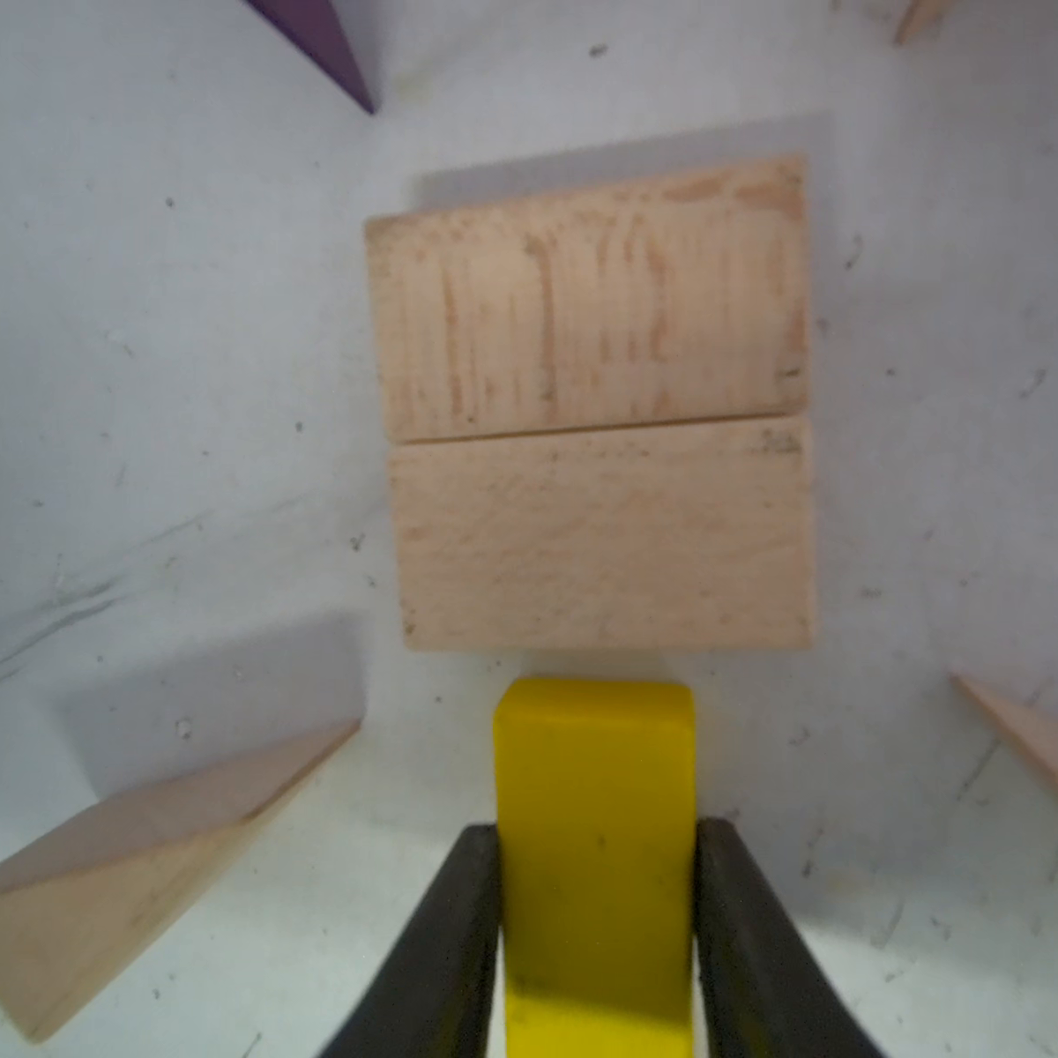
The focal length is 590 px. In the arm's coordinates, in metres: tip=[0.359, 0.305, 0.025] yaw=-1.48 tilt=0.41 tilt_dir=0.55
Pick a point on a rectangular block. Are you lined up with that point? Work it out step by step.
Rectangular block: pixel (605, 306)
Spot straight below the gripper: (596, 858)
Gap right in the image ~ 0.002 m
Gap up in the image ~ 0.079 m
Image right, in the arm's axes = (cos(yaw), sin(yaw)) = (cos(-1.48), sin(-1.48)) = (0.091, -0.996)
Image up, in the arm's axes = (-sin(yaw), cos(yaw)) = (0.996, 0.091)
Move = gap right * image right + gap up * image up = 0.002 * (0.091, -0.996) + 0.079 * (0.996, 0.091) = (0.079, 0.005) m
Target = tip + move = (0.359, 0.305) + (0.079, 0.005) = (0.438, 0.310) m
Distance to move = sqrt(0.079**2 + 0.005**2) = 0.079 m
Lined up (within 0.02 m)? 0.079 >= 0.02, so no
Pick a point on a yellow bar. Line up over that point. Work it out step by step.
Yellow bar: pixel (593, 743)
Spot straight below the gripper: (596, 858)
Gap right in the image ~ 0.001 m
Gap up in the image ~ 0.021 m
Image right, in the arm's axes = (cos(yaw), sin(yaw)) = (cos(-1.48), sin(-1.48)) = (0.091, -0.996)
Image up, in the arm's axes = (-sin(yaw), cos(yaw)) = (0.996, 0.091)
Move = gap right * image right + gap up * image up = 0.001 * (0.091, -0.996) + 0.021 * (0.996, 0.091) = (0.021, 0.001) m
Target = tip + move = (0.359, 0.305) + (0.021, 0.001) = (0.380, 0.306) m
Distance to move = sqrt(0.021**2 + 0.001**2) = 0.021 m
Lined up to begin with (within 0.02 m)? 0.021 >= 0.02, so no
